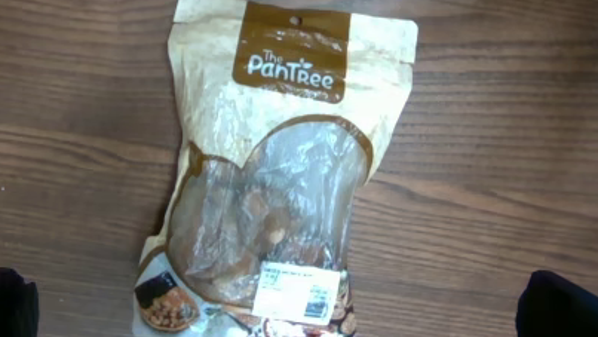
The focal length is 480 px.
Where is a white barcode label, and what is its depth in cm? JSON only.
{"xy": [297, 288], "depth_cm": 29.5}
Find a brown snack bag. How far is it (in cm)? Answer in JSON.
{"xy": [294, 74], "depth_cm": 29.7}
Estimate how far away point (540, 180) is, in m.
0.34
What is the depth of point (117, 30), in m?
0.32
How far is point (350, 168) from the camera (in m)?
0.30
